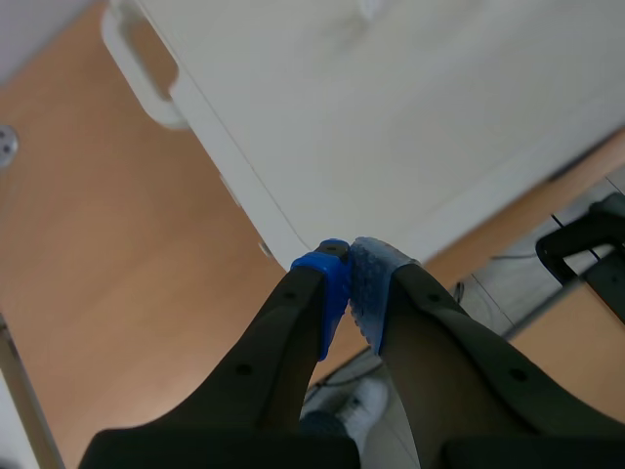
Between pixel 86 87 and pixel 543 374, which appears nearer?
pixel 543 374

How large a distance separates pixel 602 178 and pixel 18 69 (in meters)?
0.896

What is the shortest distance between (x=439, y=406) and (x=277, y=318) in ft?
0.128

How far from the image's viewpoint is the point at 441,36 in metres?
0.248

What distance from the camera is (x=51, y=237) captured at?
23.27 inches

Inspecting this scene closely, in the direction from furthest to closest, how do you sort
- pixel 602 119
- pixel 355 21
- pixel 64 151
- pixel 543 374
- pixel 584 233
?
pixel 64 151, pixel 584 233, pixel 355 21, pixel 602 119, pixel 543 374

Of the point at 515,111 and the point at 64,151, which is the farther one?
the point at 64,151

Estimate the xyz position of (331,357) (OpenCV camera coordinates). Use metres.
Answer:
(0.019, 0.138, 0.462)

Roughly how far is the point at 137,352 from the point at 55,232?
0.241 meters

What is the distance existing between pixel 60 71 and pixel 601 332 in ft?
2.788

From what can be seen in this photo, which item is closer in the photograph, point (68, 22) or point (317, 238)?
point (317, 238)

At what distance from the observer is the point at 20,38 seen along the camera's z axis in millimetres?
626

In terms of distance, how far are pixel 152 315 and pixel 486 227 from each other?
1.458 feet

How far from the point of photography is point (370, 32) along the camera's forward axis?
26.1cm

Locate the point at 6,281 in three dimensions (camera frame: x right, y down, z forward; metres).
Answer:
(-0.490, 0.062, 0.601)

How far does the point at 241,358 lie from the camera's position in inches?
2.80

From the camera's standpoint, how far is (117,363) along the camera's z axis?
528 mm

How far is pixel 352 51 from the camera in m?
0.262

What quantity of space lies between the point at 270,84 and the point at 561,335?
375 mm

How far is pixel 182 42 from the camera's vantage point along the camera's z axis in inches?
11.64

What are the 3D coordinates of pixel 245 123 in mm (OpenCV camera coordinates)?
(-49, -84, 271)

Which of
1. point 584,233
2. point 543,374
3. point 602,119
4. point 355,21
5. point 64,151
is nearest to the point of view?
point 543,374

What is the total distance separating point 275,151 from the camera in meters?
0.262
